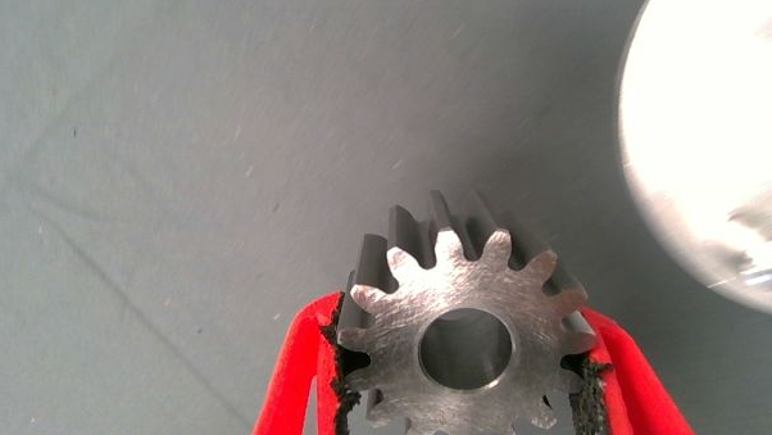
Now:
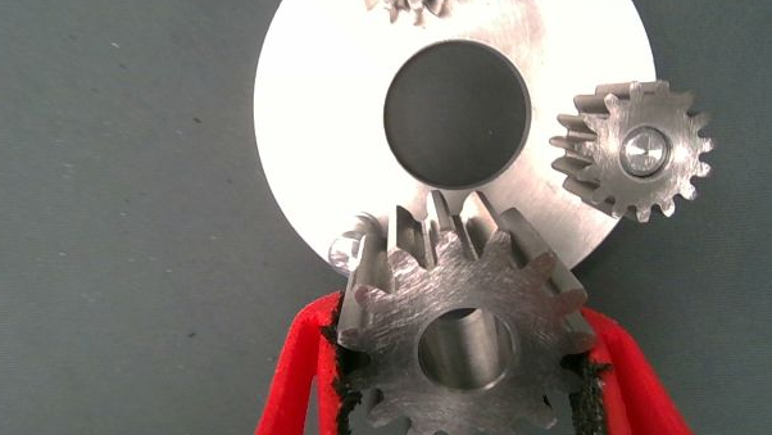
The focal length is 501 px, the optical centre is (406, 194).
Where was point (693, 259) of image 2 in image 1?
out of view
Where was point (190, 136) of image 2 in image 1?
[537, 130]
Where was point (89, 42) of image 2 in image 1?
[433, 31]
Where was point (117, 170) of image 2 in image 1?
[453, 167]
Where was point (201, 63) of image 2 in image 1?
[558, 48]
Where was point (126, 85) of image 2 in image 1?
[471, 75]
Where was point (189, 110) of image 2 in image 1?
[539, 102]
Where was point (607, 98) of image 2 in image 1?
out of view
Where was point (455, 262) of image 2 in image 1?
moved
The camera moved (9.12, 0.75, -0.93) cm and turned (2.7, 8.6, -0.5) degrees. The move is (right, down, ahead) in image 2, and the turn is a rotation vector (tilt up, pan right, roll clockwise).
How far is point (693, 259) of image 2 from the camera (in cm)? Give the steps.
Same point in image 1: out of view, so can't triangulate
Depth: about 18.2 cm
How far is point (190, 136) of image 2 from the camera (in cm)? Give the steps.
Same point in image 1: (537, 130)
Lens distortion: small
Corrected for the turn = (537, 130) rotated by (-2.7, -8.6, 0.5) degrees = (459, 156)
Parallax in x = 459 - 190 = 269 px
Pixels from centre = 459 - 406 = 53 px
Depth = (focal length * move right - pixels from centre * move ahead) / parallax = (501 * 9.12 - 53 * (-0.93)) / 269 = (4569.12 - (-49.29)) / 269 = 4618.41 / 269 = 17.2 cm
